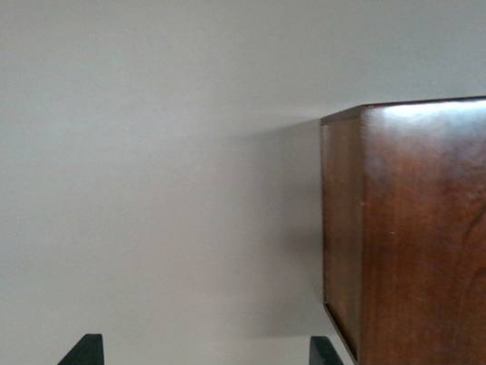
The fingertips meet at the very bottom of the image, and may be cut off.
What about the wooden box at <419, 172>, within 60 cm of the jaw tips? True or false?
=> true
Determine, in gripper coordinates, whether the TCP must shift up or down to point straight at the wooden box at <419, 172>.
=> up
